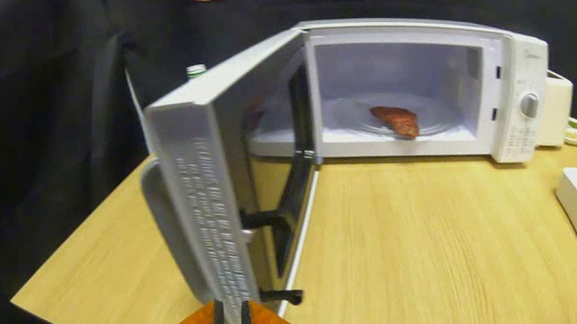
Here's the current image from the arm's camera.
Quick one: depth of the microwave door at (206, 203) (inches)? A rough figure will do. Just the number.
6

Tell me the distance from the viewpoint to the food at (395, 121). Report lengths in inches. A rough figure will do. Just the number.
20

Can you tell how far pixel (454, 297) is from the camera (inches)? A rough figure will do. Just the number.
10

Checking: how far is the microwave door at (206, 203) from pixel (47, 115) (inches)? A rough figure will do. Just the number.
31

